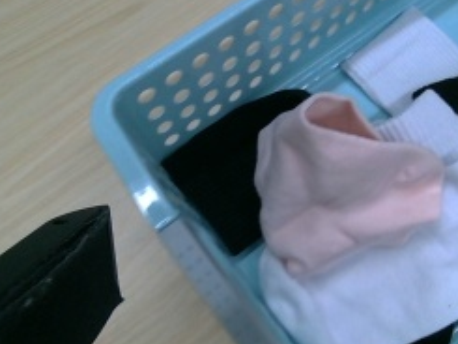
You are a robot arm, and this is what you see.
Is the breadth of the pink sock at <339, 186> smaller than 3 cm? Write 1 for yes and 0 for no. 0
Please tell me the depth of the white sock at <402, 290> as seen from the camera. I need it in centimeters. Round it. approx. 22 cm
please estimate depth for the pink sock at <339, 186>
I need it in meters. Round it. approx. 0.19 m
